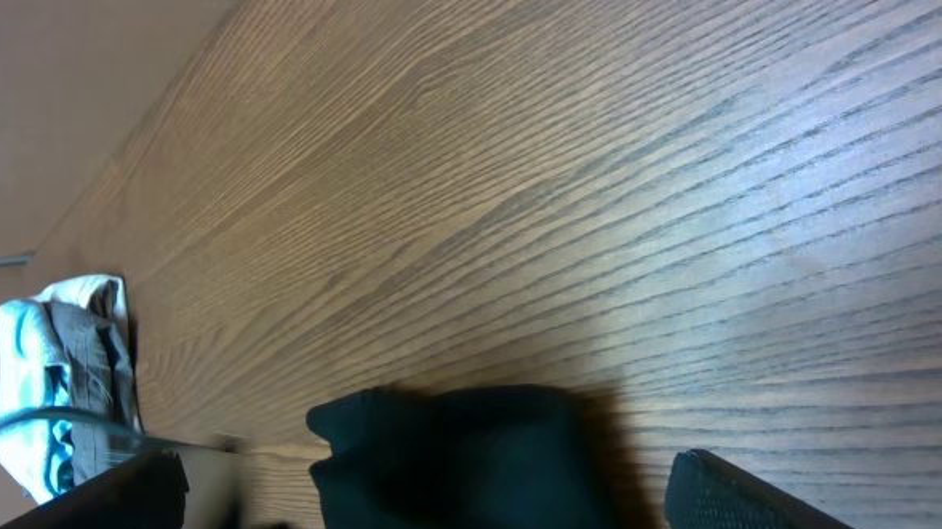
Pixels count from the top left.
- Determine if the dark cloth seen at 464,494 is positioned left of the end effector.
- Nope.
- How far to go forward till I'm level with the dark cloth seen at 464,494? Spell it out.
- One hundred thirty-four millimetres.
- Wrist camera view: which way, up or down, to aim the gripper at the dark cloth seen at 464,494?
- Down.
